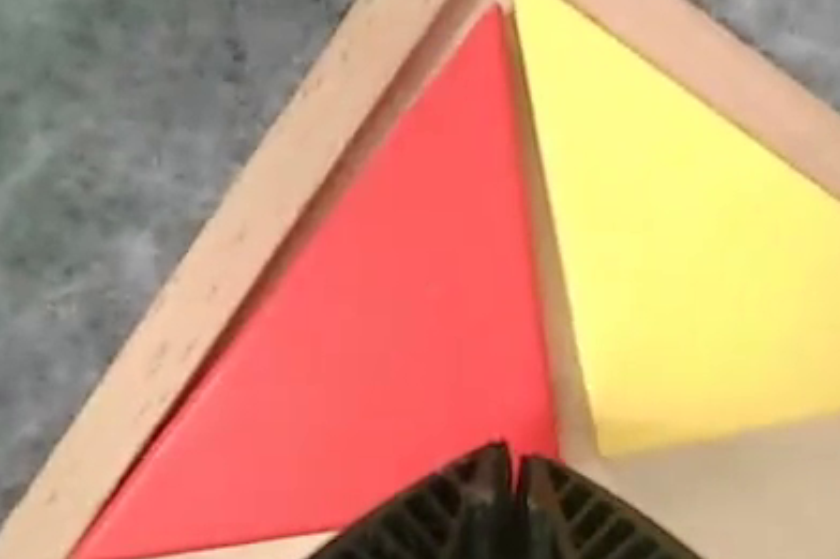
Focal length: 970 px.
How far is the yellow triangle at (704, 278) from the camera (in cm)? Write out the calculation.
Real size ~ 4.6 cm
Edge pixels: (596, 430), (787, 164)
Size in pixels = sqrt((787 - 596)**2 + (430 - 164)**2) = 327 px
Distance from the camera = focal length * real size / size in pixels = 970 * 4.6 / 327 = 13.6 cm
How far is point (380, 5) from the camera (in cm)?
13.1
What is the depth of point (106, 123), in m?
0.136
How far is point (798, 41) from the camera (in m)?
0.142
